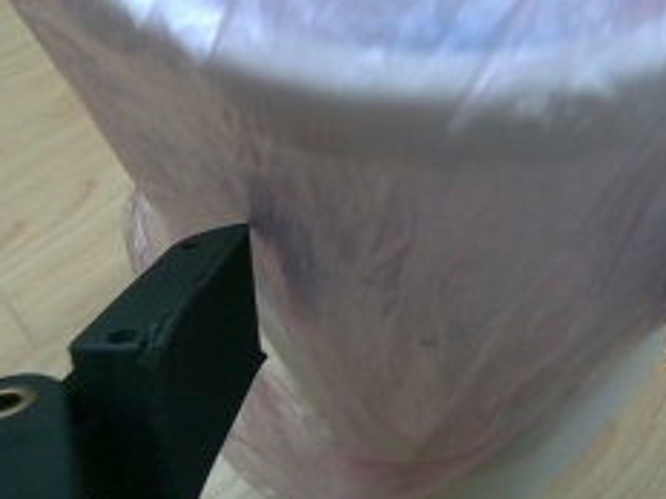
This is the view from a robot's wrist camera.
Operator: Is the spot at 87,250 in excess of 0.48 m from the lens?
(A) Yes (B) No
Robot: (B)
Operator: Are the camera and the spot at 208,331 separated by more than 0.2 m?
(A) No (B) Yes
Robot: (A)
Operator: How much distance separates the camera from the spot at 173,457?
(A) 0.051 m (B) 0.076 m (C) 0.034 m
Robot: (B)
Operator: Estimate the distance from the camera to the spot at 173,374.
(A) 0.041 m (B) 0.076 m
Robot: (B)
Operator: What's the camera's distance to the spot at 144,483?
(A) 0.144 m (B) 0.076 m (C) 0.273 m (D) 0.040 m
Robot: (B)
